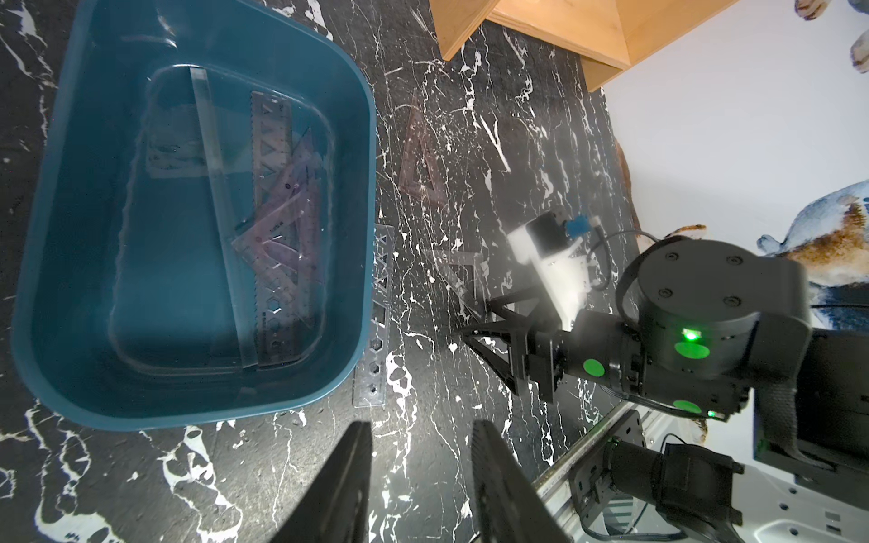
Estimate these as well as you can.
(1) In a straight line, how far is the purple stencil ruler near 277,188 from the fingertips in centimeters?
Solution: Roughly 22.8 cm
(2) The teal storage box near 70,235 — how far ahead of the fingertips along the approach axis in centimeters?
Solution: Roughly 8.4 cm
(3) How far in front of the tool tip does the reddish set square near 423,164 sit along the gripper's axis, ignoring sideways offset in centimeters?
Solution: Roughly 29.2 cm
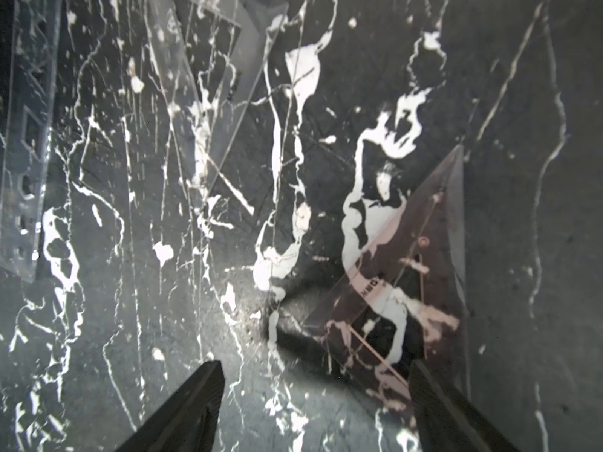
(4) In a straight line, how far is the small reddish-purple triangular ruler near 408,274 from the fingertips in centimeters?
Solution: Roughly 4.6 cm
